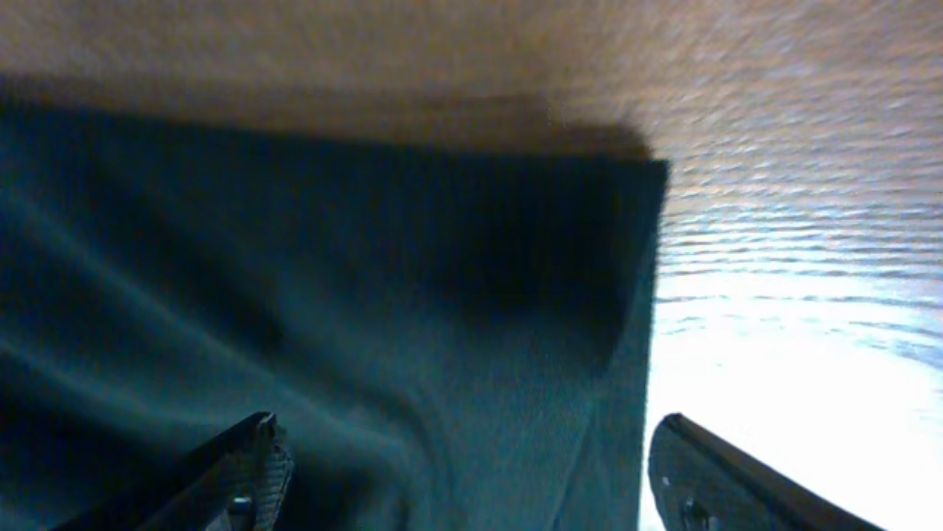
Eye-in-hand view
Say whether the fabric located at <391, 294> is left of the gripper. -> yes
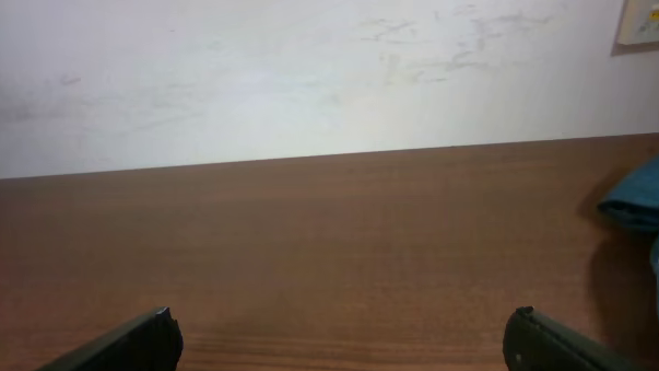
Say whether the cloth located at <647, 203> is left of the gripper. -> no
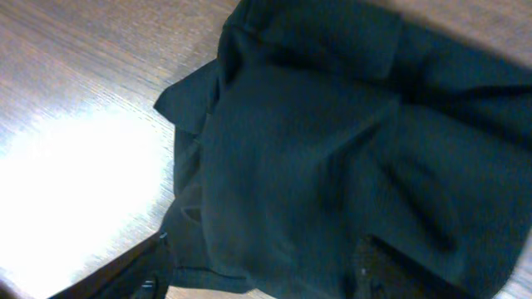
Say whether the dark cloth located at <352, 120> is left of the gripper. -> no
